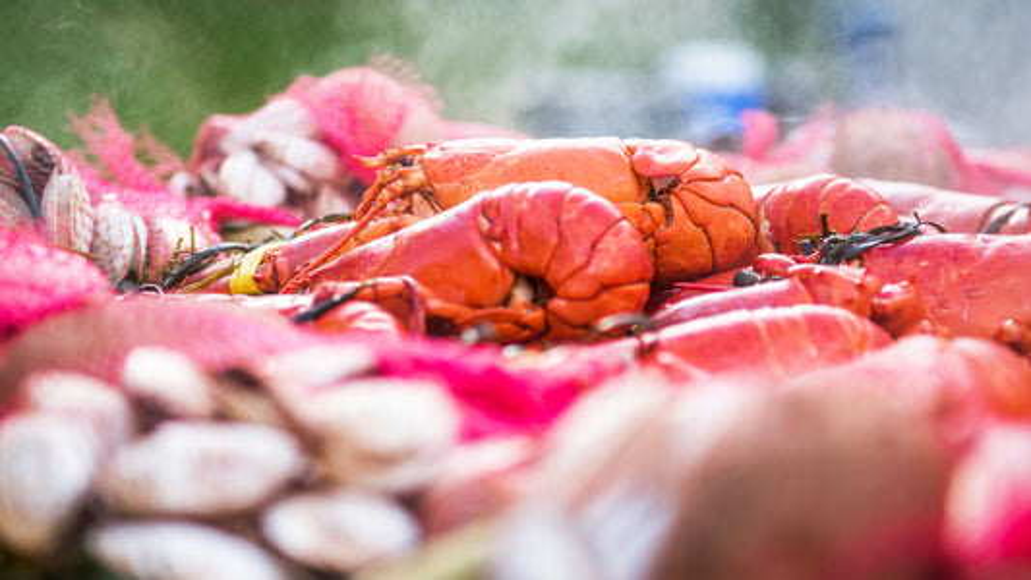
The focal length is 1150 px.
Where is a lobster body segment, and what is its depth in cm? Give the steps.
Location: (612, 169)
Opposite edges: (372, 161), (755, 215)
Span in pixels = √((755 - 372)² + (215 - 161)²) = 387 px
Physical span ≈ 18.6 cm
Distance = focal length × physical span / span in pixels = 1150 × 18.6 / 387 = 55.3 cm
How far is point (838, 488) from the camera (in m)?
0.277
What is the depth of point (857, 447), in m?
0.280
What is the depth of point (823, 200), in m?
0.628
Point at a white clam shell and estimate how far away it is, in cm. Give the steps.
Location: (200, 470)
Opposite edges: (99, 482), (302, 457)
Span in pixels = √((302 - 99)² + (482 - 457)²) = 205 px
Physical span ≈ 5.3 cm
Distance = focal length × physical span / span in pixels = 1150 × 5.3 / 205 = 29.7 cm
